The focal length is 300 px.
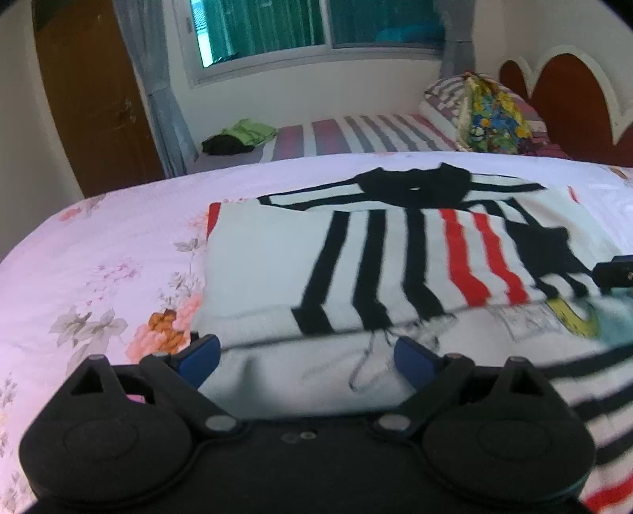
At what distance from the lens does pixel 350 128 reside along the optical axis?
4.791 feet

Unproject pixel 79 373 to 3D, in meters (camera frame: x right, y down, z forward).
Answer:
(-0.077, 0.035, 0.070)

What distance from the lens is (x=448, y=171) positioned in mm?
355

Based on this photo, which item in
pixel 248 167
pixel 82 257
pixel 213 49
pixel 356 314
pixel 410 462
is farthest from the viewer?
pixel 213 49

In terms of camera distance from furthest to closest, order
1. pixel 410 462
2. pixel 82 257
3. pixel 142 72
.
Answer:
pixel 142 72 > pixel 82 257 > pixel 410 462

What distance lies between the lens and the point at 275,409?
0.160 metres

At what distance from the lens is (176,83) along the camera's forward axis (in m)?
1.435

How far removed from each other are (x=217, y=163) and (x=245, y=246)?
120.2 cm

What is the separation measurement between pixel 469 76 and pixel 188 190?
152.9 cm

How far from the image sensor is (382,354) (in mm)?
182

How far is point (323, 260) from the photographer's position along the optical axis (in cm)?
24.7

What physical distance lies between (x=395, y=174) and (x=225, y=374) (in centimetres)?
31.7

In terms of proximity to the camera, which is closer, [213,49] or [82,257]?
[82,257]

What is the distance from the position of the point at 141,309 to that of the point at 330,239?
18.8 cm

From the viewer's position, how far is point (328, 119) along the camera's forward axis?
1657 millimetres

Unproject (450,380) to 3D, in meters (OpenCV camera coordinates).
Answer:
(0.043, 0.034, 0.077)

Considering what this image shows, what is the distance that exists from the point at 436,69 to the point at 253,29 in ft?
3.941

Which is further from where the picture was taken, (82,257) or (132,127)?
(132,127)

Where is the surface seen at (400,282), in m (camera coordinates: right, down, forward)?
(0.067, 0.010, 0.211)

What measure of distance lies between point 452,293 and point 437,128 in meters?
1.481

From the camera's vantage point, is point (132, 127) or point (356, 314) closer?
point (356, 314)

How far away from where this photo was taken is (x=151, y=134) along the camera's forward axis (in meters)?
1.592

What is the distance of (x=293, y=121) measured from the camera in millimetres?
1672
